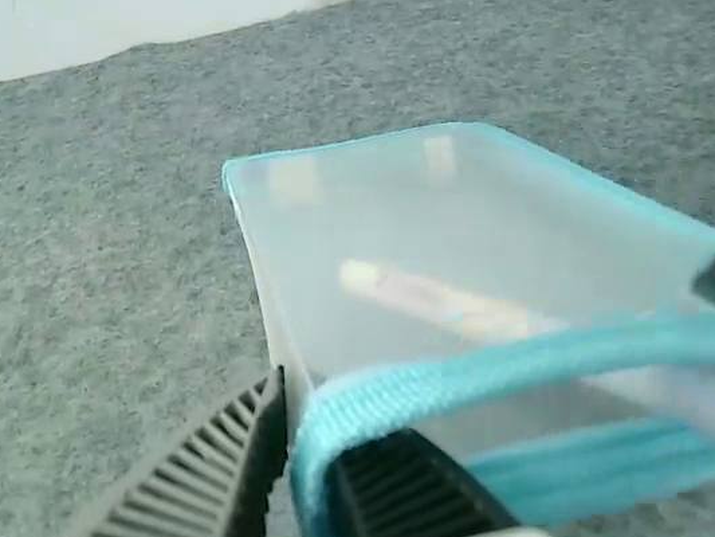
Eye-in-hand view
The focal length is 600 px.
From where the picture was taken, the translucent pouch at (463, 224) is about 9.2 in away.
From the white pen at (436, 298) to the translucent pouch at (463, 224) it is 1.6 in.
The depth of the white pen at (436, 298) is 8.0 in.
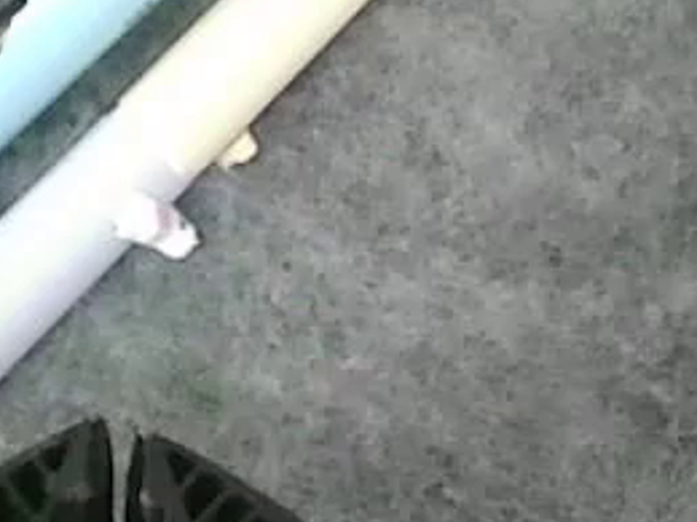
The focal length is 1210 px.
From where the picture was taken, the spot at (17, 400) is about 5.2 in away.
From the spot at (390, 44) to the spot at (644, 293) it is 1.7 in.
The depth of the spot at (390, 44) is 5.7 in.
